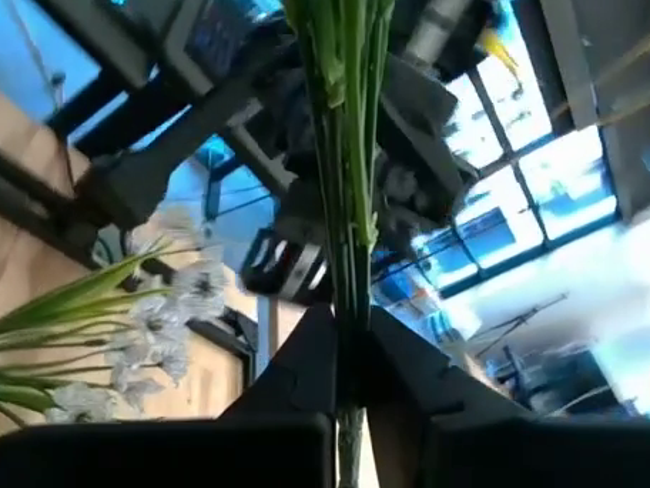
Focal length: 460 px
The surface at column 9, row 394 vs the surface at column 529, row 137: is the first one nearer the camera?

yep

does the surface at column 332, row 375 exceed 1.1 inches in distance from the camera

yep

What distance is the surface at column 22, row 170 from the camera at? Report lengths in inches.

roughly 22.1 inches

